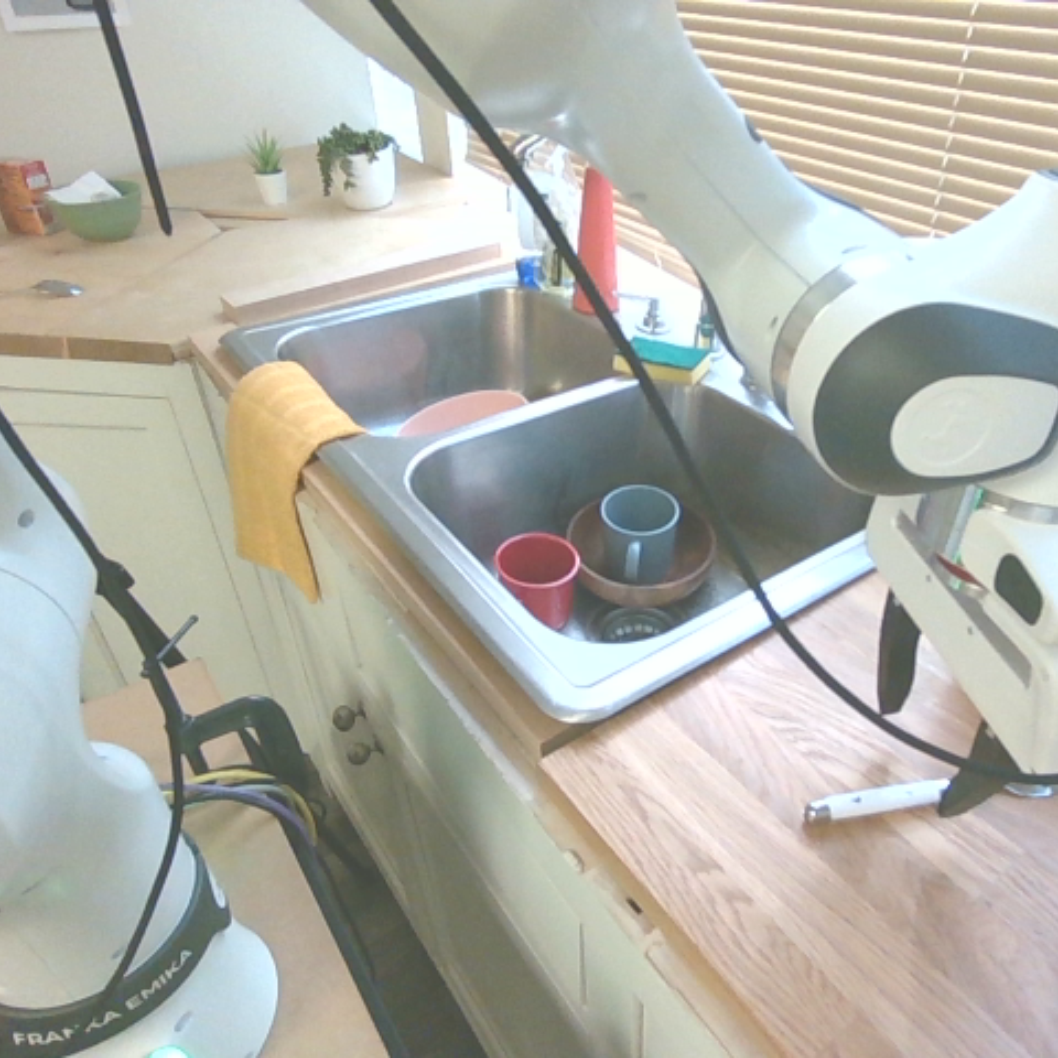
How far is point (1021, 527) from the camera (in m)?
0.396
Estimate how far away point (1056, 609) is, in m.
0.371
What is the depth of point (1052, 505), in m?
0.390
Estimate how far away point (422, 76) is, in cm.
25.7
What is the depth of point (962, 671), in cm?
46.3
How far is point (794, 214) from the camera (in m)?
0.407
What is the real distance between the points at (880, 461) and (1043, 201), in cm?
11.9
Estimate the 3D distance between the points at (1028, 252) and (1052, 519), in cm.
12.4
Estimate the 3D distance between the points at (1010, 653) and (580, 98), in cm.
32.1
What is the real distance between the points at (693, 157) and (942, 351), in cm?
14.0
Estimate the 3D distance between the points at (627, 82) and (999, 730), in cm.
35.4
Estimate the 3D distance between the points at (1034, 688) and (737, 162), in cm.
27.7
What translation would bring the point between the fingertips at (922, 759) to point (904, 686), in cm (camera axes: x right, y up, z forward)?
-0.4, 4.2, 2.0
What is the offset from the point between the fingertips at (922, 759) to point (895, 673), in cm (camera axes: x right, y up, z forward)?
-1.3, 5.2, 1.1
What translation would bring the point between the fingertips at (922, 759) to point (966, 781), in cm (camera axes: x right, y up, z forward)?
0.1, 0.5, -6.6
